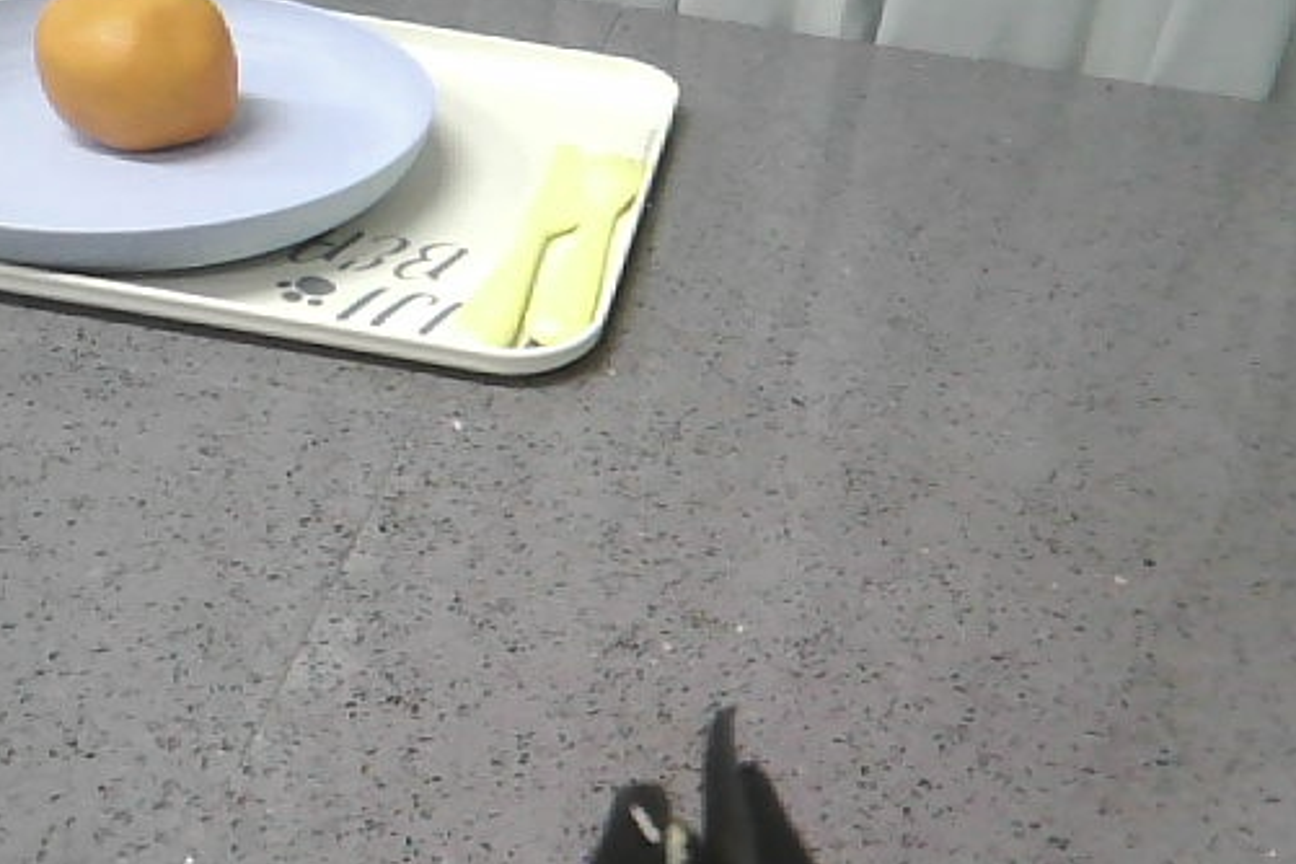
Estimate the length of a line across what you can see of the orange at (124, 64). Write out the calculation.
True size ≈ 7.0 cm
Opposite edges: (42, 81), (230, 43)
Apparent size = √((230 − 42)² + (81 − 43)²) = 192 px
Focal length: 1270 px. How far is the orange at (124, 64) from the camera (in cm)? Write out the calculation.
Distance = focal length × true size ÷ apparent size = 1270 × 7.0 ÷ 192 = 46.3 cm
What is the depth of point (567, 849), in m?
0.29
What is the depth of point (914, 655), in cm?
35.1
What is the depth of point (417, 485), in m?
0.38
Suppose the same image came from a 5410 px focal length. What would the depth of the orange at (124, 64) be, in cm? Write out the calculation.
Distance = focal length × true size ÷ apparent size = 5410 × 7.0 ÷ 192 = 197.2 cm
